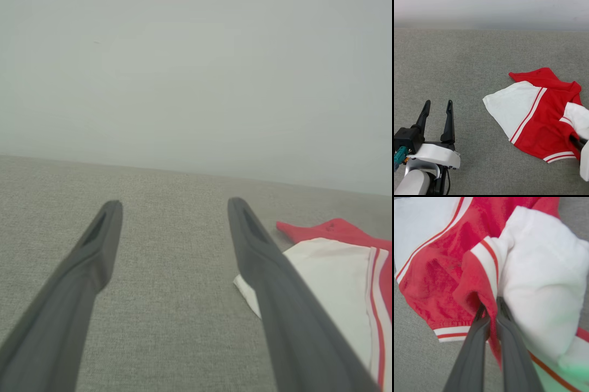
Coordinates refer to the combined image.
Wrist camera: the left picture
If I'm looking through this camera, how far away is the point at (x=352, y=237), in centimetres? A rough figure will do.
Approx. 31 centimetres
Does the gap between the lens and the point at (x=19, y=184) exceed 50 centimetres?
No
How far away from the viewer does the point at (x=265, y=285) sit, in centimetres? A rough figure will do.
Approx. 7 centimetres
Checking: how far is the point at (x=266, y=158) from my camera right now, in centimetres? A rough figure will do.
Approx. 63 centimetres
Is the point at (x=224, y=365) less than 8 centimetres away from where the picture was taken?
No
